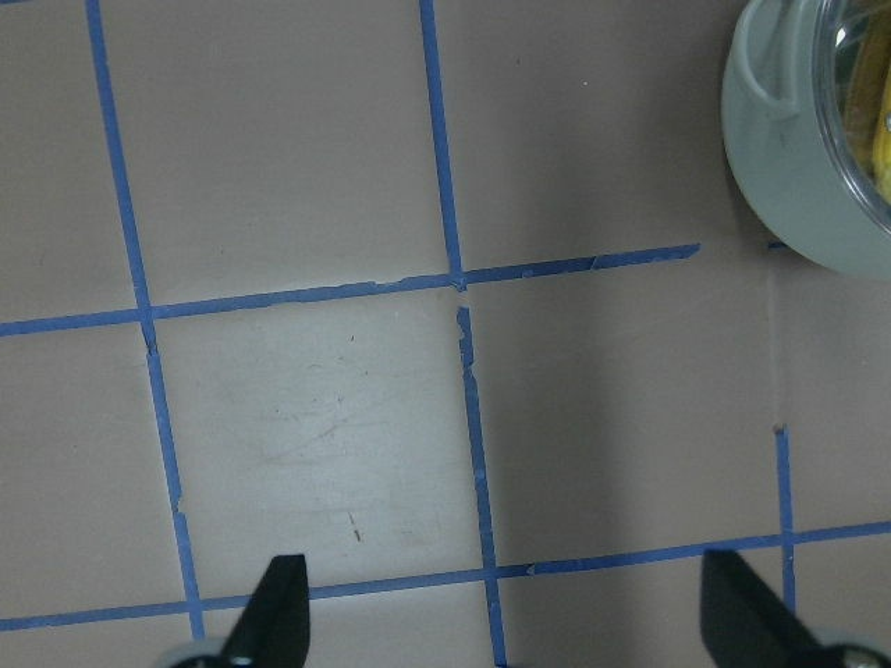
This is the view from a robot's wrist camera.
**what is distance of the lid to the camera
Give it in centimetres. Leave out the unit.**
42.6

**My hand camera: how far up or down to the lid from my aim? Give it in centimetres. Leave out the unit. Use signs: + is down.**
-21.7

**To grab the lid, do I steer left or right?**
right

